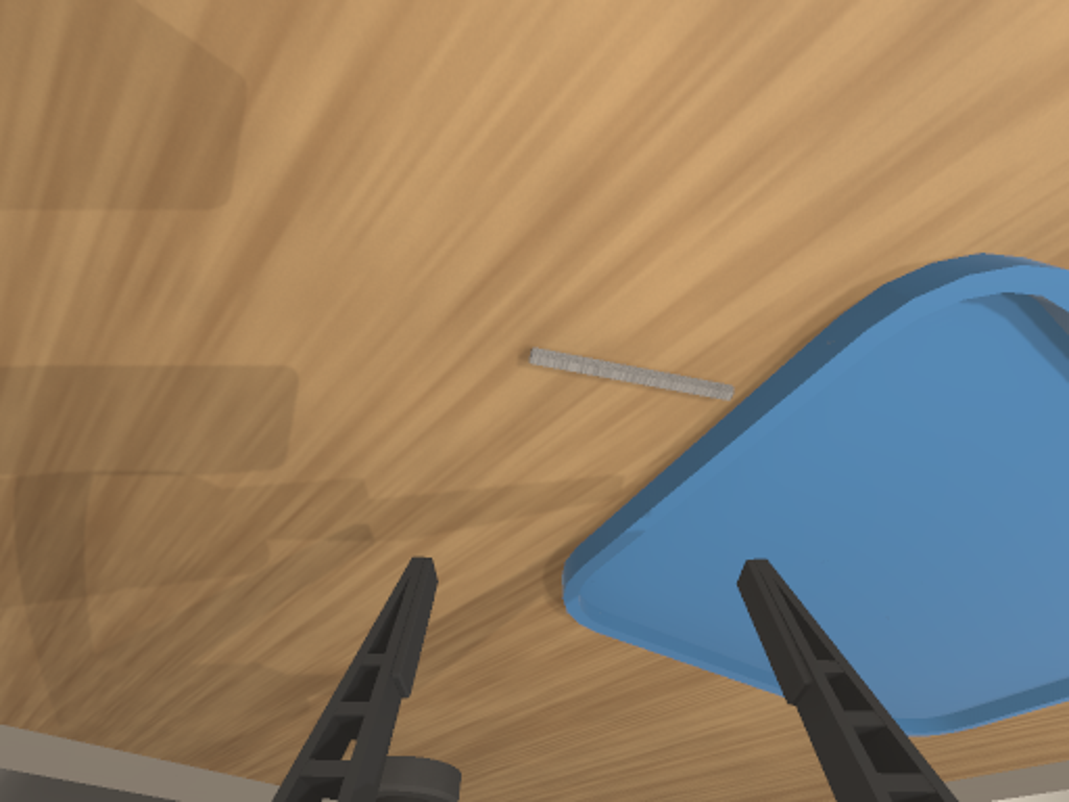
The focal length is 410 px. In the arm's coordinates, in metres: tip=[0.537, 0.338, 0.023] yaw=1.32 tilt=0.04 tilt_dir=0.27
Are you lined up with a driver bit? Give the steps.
Driver bit: pixel (631, 374)
Where the gripper would land: (575, 474)
Error right in the picture: about 0.015 m
Error up in the picture: about 0.044 m
Picture right, in the arm's axes = (cos(yaw), sin(yaw)) = (cos(1.32), sin(1.32)) = (0.248, 0.969)
Picture up, in the arm's axes = (-sin(yaw), cos(yaw)) = (-0.969, 0.248)
Move = error right * picture right + error up * picture up = 0.015 * (0.248, 0.969) + 0.044 * (-0.969, 0.248) = (-0.039, 0.025) m
Target = tip + move = (0.537, 0.338) + (-0.039, 0.025) = (0.498, 0.363) m
Distance to move = sqrt((-0.039)^2 + 0.025^2) = 0.046 m
Lined up (within 0.02 m)? 0.046 >= 0.02, so no
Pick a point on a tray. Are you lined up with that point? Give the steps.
Tray: pixel (875, 504)
Where the gripper would land: (575, 474)
Error right in the picture: about 0.110 m
Error up in the picture: about -0.015 m
Picture right, in the arm's axes = (cos(yaw), sin(yaw)) = (cos(1.32), sin(1.32)) = (0.248, 0.969)
Picture up, in the arm's axes = (-sin(yaw), cos(yaw)) = (-0.969, 0.248)
Move = error right * picture right + error up * picture up = 0.110 * (0.248, 0.969) + (-0.015) * (-0.969, 0.248) = (0.042, 0.103) m
Target = tip + move = (0.537, 0.338) + (0.042, 0.103) = (0.579, 0.441) m
Distance to move = sqrt(0.042^2 + 0.103^2) = 0.111 m
Lined up (within 0.02 m)? 0.111 >= 0.02, so no
